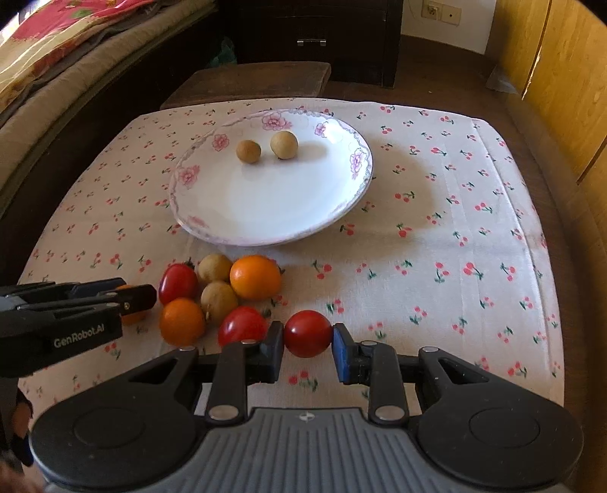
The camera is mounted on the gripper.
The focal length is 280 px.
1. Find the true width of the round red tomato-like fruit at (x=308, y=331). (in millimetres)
24 millimetres
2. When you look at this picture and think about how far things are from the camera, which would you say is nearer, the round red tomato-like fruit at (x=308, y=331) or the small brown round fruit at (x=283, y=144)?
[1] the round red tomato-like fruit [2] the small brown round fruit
[1] the round red tomato-like fruit
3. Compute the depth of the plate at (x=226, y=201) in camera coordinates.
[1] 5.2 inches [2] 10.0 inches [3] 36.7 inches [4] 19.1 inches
[2] 10.0 inches
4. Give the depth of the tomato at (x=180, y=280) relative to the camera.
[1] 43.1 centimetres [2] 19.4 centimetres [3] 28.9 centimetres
[2] 19.4 centimetres
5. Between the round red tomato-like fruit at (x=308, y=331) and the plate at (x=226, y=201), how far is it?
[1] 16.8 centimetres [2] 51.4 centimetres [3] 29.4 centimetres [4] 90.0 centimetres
[1] 16.8 centimetres
